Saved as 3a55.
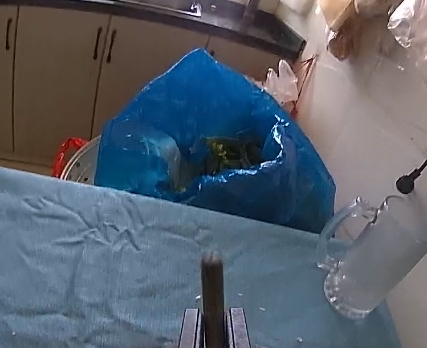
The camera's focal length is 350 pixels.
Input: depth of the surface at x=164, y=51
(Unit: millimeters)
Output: 1253 millimetres
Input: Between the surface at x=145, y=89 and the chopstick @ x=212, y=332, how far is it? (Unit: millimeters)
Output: 556 millimetres
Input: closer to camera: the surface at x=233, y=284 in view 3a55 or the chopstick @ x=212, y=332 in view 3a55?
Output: The chopstick @ x=212, y=332 in view 3a55
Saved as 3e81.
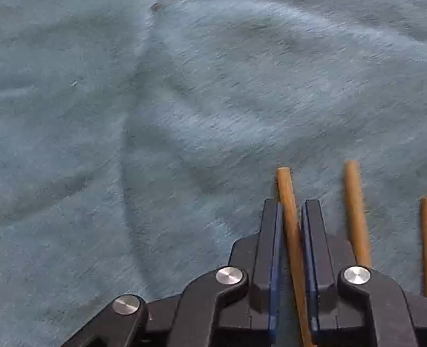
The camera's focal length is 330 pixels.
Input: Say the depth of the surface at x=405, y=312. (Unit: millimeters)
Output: 63 millimetres
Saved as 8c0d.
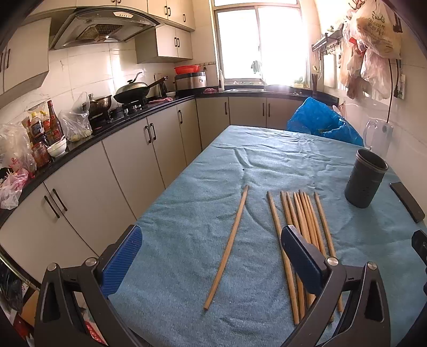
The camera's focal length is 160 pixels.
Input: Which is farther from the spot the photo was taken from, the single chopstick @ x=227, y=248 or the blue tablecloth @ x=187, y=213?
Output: The blue tablecloth
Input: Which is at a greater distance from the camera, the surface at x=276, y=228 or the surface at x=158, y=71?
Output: The surface at x=158, y=71
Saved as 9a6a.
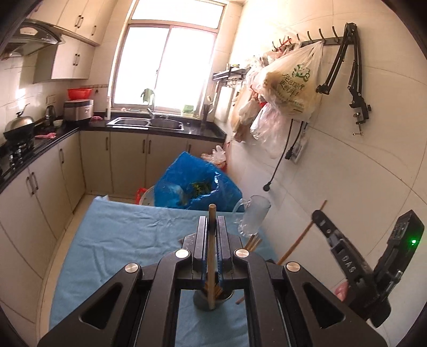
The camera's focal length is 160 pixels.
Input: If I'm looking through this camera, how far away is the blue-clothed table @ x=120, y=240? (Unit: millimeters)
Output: 435 millimetres
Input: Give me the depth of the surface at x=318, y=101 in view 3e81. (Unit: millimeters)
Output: 139 millimetres
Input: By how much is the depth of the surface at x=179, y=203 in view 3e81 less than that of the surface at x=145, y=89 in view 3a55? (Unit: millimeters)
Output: 477 millimetres
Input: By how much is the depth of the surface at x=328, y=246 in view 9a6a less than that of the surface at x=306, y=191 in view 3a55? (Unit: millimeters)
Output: 217 millimetres
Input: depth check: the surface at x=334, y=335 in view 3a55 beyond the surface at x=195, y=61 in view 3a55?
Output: No
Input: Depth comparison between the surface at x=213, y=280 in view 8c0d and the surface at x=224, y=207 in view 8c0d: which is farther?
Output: The surface at x=224, y=207 in view 8c0d
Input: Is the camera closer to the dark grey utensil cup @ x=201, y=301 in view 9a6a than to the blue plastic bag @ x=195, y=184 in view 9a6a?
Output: Yes
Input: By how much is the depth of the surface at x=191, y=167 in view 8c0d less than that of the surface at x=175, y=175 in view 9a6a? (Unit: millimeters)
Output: 428 millimetres
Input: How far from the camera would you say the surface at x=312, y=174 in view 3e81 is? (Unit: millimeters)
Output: 132 millimetres
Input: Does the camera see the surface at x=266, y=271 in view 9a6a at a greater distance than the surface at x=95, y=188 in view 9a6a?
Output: No
